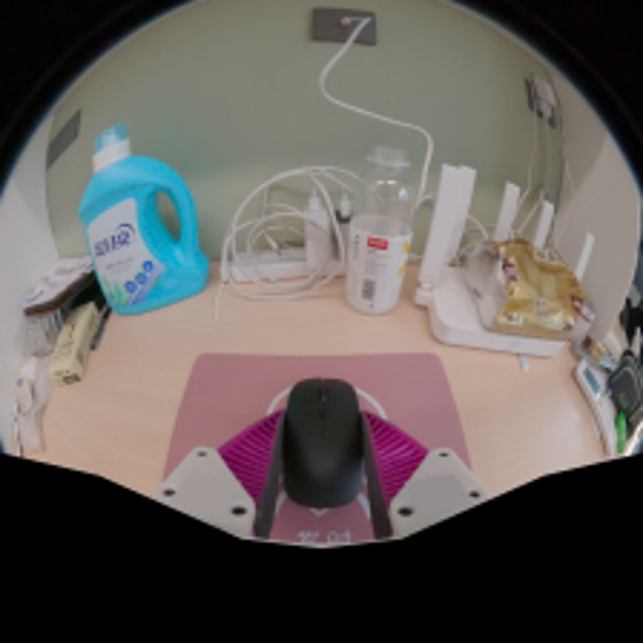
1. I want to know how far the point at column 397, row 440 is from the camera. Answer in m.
around 0.114 meters
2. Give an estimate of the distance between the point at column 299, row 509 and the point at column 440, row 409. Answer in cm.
around 15.0 centimeters
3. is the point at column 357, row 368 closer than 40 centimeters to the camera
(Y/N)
Y
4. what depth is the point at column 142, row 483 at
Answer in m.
around 0.136 meters
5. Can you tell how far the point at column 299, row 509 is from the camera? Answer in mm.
around 143 millimeters
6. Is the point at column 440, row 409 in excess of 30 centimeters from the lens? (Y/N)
N
